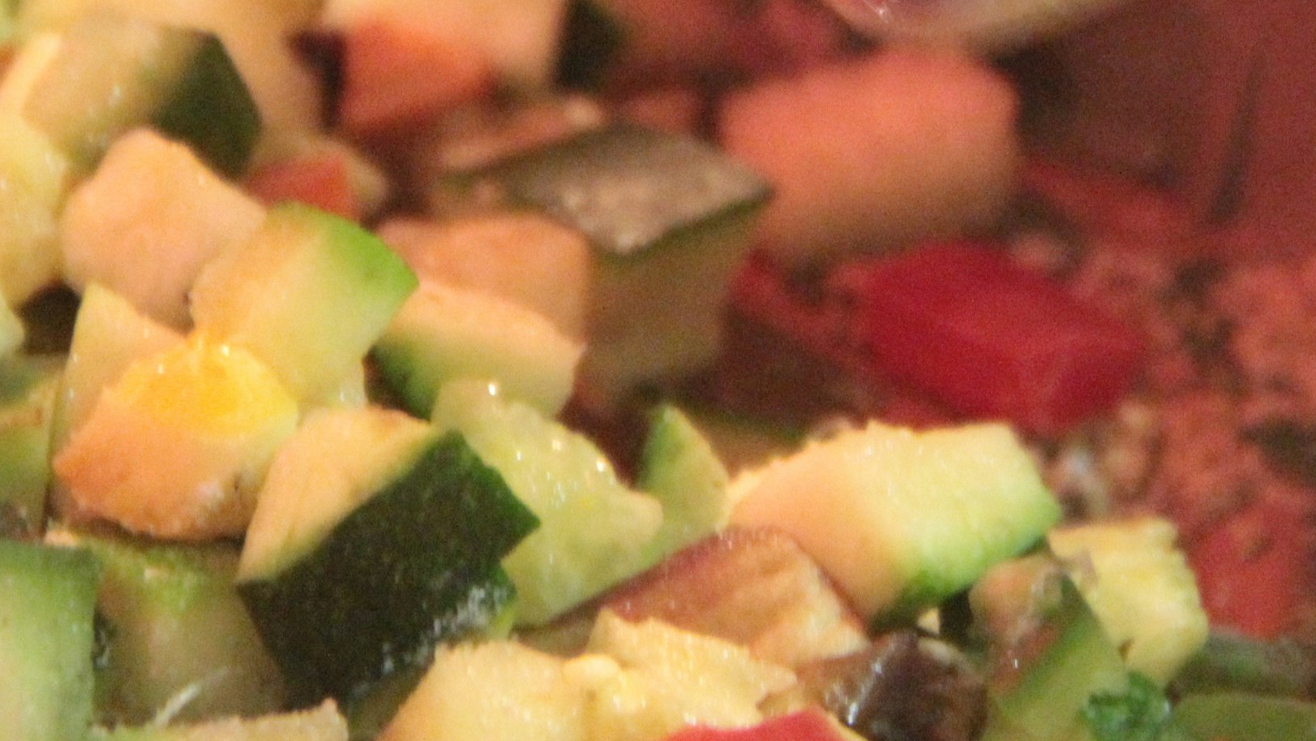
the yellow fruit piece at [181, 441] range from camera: 17 cm
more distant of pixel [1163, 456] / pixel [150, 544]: Pixel [1163, 456]
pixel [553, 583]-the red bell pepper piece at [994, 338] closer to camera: Pixel [553, 583]
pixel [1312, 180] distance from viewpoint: 21 cm
